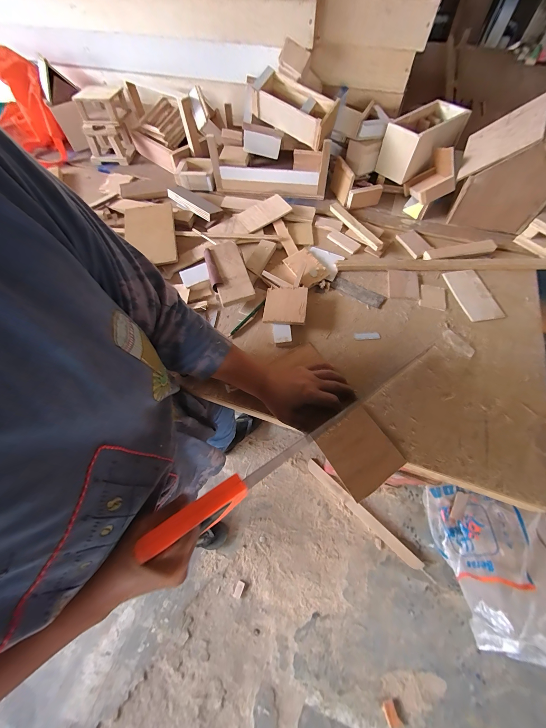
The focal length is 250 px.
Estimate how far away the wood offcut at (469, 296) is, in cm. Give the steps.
Edge pixels: (442, 273), (504, 316)
True span ≈ 15.6 cm
Span in pixels = √((504 − 442)² + (316 − 273)²) = 75 px
Distance = focal length × true span / span in pixels = 250 × 15.6 / 75 = 52.0 cm
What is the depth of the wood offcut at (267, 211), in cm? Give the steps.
Edge pixels: (240, 226), (286, 201)
True span ≈ 12.9 cm
Span in pixels = √((286 − 240)² + (226 − 201)²) = 52 px
Distance = focal length × true span / span in pixels = 250 × 12.9 / 52 = 62.0 cm
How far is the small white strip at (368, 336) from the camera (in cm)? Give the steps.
Edge pixels: (353, 337), (380, 336)
True span ≈ 5.2 cm
Span in pixels = √((380 − 353)² + (337 − 336)²) = 27 px
Distance = focal length × true span / span in pixels = 250 × 5.2 / 27 = 48.1 cm
